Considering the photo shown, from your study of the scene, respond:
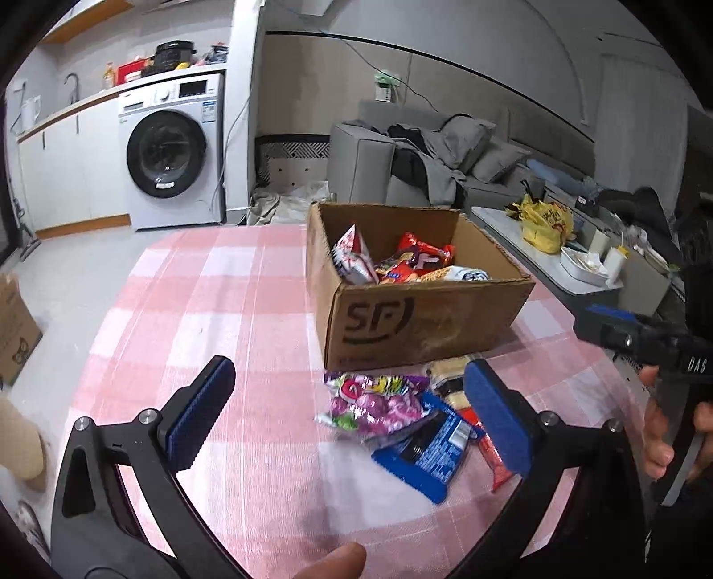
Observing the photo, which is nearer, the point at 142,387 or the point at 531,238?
the point at 142,387

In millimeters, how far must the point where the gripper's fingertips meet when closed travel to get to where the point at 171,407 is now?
84

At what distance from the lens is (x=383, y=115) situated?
6.606 ft

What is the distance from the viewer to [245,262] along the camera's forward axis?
1.585 feet

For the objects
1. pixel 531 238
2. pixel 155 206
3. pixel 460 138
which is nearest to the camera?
pixel 531 238

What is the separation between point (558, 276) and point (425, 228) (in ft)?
2.863

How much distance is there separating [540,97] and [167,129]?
373.5cm

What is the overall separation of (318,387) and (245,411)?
0.089 meters

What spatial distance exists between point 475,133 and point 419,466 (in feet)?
7.938

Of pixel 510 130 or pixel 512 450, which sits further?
pixel 510 130

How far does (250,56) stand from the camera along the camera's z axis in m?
1.129

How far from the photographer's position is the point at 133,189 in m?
1.375

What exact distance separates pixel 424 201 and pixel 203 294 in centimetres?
141.8

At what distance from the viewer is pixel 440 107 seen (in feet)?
6.871

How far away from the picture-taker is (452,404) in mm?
270

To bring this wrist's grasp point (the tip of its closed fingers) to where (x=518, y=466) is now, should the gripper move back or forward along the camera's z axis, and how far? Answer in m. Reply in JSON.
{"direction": "back", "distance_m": 0.074}

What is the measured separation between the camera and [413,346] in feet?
1.038

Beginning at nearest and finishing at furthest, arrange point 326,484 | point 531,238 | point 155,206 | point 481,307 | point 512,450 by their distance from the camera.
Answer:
point 512,450 → point 326,484 → point 481,307 → point 531,238 → point 155,206

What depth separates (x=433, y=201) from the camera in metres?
1.490

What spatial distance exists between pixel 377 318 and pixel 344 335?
0.126 feet

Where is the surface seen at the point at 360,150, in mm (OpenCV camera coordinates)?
(66, -681, 1338)

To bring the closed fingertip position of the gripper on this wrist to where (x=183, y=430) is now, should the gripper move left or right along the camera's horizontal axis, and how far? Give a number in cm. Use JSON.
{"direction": "left", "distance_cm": 5.1}

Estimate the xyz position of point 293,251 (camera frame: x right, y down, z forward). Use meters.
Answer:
(-0.105, -0.056, 0.531)

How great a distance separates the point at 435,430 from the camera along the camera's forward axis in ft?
0.798

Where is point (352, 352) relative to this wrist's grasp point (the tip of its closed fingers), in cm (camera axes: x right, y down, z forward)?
(0.6, 4.6, 17.0)

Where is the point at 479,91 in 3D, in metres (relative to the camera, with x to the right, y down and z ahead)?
(1.325, -1.891, 2.051)

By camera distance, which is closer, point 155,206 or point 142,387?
point 142,387
